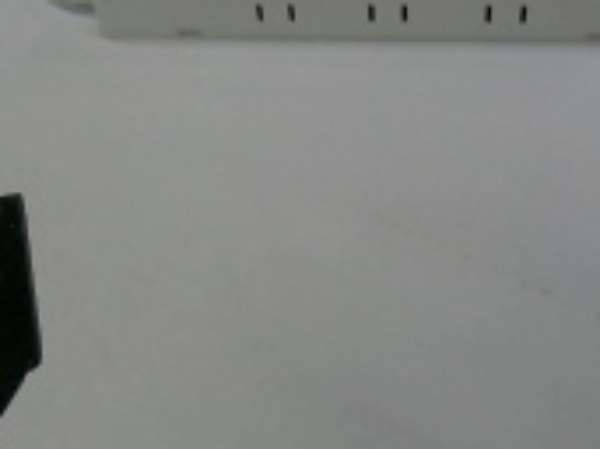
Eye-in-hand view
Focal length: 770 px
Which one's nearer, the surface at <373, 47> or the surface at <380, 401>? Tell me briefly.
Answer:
The surface at <380, 401>, I think.
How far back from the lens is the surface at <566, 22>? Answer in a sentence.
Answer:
The depth is 27.4 cm.
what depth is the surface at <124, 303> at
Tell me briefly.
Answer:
21.7 cm or so.
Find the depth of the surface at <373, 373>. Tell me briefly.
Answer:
19.3 cm, roughly.
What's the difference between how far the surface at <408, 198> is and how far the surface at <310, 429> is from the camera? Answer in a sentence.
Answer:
The surface at <408, 198> is farther by 4.9 cm.
